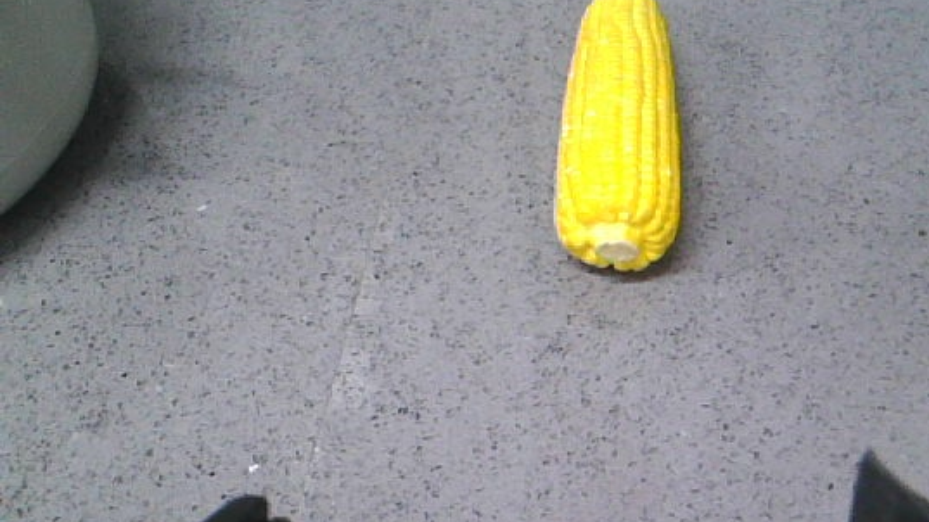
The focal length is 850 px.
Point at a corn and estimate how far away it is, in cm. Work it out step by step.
Location: (616, 215)
Edges: (563, 120), (677, 120)
Size in the image = 677 − 563 = 114 px
True size ≈ 4.8 cm
Depth = focal length × true size ÷ size in the image = 850 × 4.8 ÷ 114 = 35.8 cm
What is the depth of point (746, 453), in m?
0.312
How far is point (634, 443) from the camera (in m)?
0.315
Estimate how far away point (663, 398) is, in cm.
32.5
